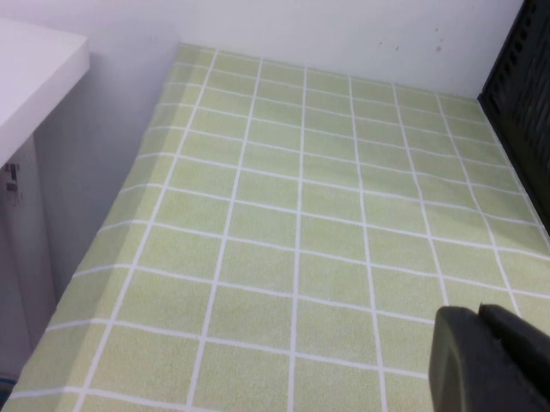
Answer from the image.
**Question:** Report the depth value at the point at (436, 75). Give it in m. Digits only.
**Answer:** 0.598

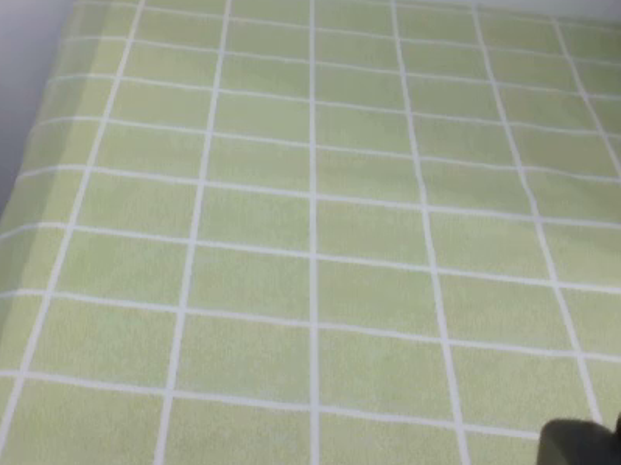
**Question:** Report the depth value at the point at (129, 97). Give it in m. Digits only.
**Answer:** 0.465

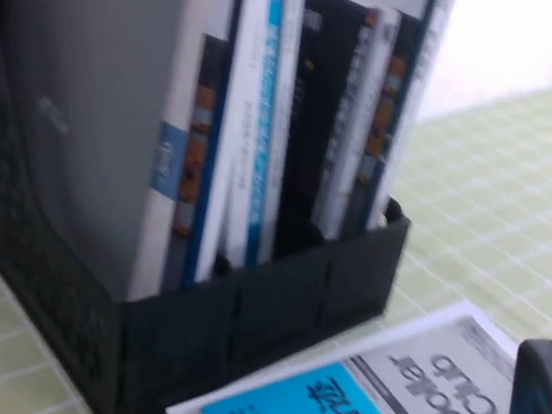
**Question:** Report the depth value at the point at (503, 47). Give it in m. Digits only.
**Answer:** 1.041

